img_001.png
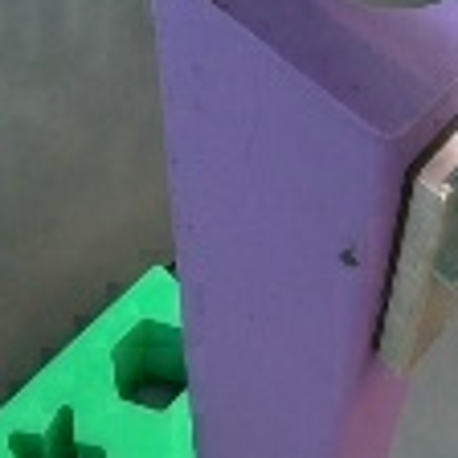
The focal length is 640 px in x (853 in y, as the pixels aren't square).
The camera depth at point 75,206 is 44.7 cm.
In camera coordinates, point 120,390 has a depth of 41.3 cm.
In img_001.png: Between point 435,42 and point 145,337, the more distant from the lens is point 145,337.
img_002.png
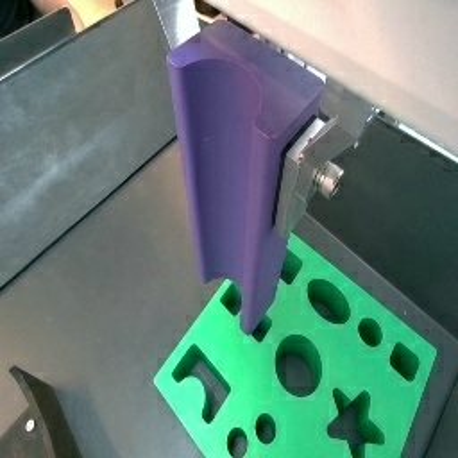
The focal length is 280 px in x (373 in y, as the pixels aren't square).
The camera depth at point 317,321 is 33.4 cm.
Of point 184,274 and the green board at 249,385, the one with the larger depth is point 184,274.
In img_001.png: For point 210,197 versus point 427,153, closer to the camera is point 427,153.
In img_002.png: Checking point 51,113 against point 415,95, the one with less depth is point 415,95.
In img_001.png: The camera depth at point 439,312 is 13.4 cm.
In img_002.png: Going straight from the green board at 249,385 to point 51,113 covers 46.5 cm.
